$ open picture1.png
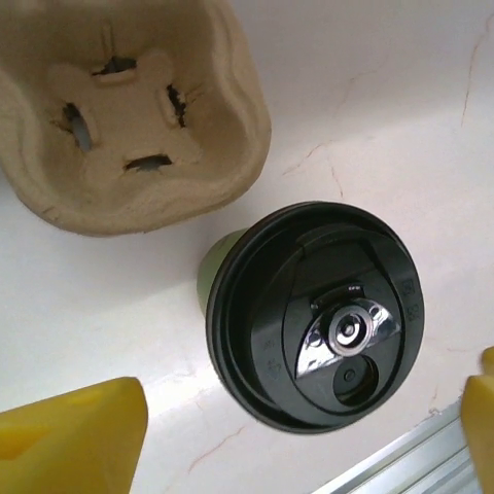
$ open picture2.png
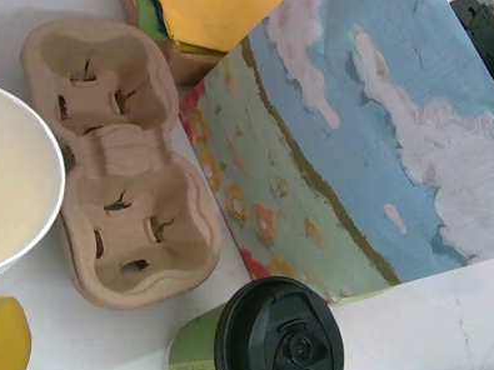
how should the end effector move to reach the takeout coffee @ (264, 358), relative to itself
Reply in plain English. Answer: Estimate: 3 mm left, 153 mm down and 121 mm forward.
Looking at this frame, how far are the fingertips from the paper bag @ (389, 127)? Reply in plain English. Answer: approx 206 mm
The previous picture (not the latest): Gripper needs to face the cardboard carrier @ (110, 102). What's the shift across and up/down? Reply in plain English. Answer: About 92 mm left and 51 mm up.
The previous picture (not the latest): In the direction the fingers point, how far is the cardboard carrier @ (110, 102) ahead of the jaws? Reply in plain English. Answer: About 133 mm.
